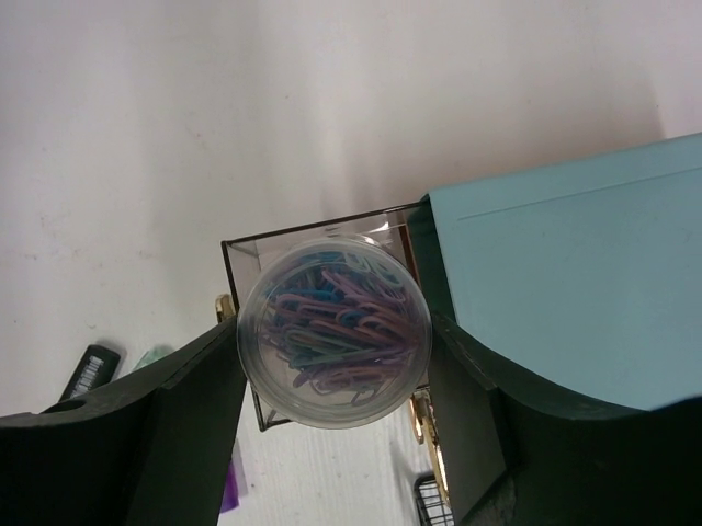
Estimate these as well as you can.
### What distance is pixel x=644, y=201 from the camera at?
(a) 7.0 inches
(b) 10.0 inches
a

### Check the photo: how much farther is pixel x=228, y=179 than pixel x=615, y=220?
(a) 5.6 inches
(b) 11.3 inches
a

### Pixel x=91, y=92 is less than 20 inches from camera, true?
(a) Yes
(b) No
a

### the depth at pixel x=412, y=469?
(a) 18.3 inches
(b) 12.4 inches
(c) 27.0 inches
b

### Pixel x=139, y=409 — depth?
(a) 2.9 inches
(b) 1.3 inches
a

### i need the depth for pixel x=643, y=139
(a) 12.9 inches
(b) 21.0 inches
a

